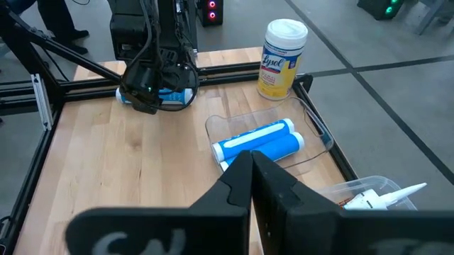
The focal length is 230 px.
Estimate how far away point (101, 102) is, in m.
0.700
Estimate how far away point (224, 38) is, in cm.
255.6
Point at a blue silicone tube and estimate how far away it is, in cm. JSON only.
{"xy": [228, 148], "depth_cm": 53.5}
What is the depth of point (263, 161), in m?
0.094
